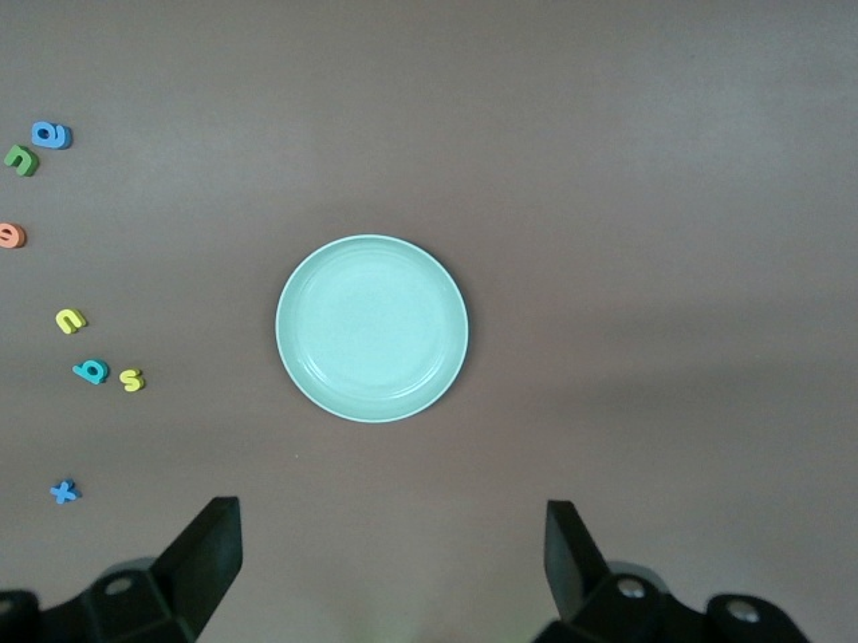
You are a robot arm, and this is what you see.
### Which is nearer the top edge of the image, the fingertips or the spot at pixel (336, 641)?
the fingertips

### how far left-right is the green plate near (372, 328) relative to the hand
50mm to the left

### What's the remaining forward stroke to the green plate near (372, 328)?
approx. 394mm

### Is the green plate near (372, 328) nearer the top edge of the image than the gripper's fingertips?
yes

